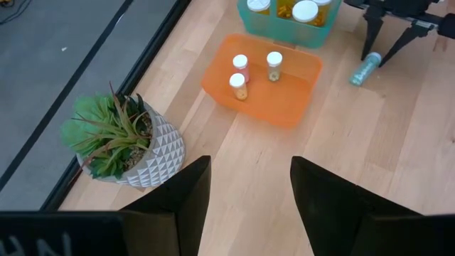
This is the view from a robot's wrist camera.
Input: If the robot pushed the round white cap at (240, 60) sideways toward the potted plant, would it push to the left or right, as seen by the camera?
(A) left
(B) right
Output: A
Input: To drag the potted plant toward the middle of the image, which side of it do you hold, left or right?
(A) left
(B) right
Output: B
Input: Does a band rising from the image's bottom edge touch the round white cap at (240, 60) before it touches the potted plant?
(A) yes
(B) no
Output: B
